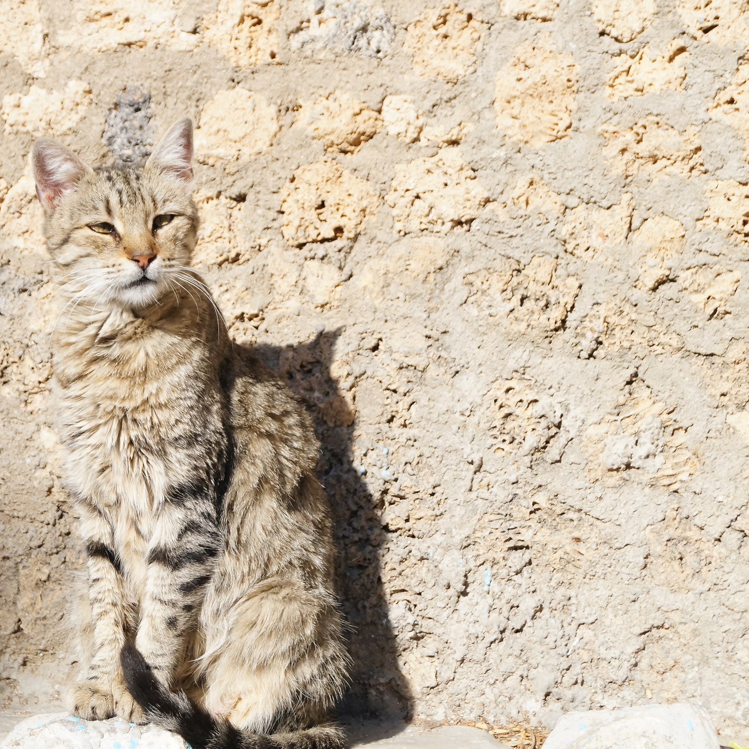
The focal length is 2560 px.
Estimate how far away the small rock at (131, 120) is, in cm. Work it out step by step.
Endpoints: (134, 85), (125, 164)
True size ≈ 6.5 cm
Size in the image = √((134 − 125)² + (164 − 85)²) = 80 px
Distance = focal length × true size ÷ size in the image = 2560 × 6.5 ÷ 80 = 208.0 cm
